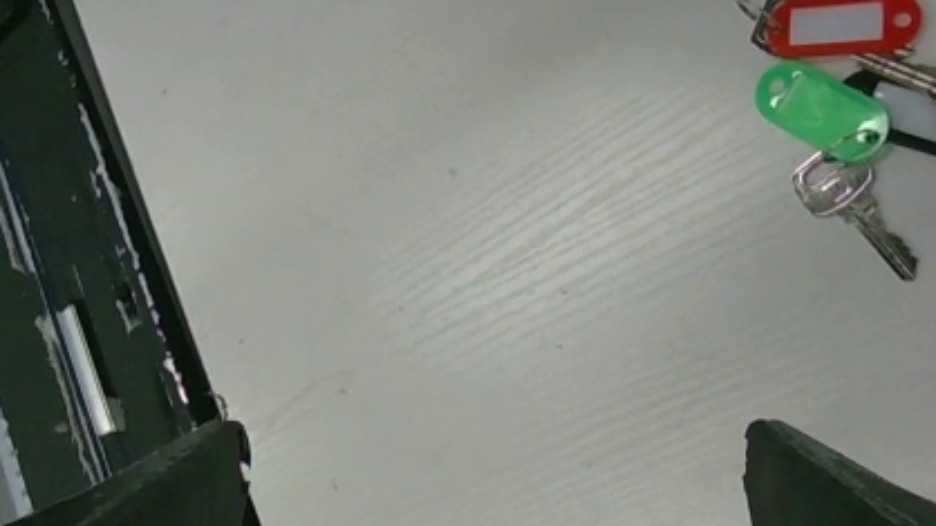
Turn this picture through a half turn: is the red-tagged key located at 876,21 then on the right or left of it? Return JSON. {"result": "left"}
Is the green tag located at 807,101 closer to the image's right edge than to its left edge? Return JSON. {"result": "yes"}
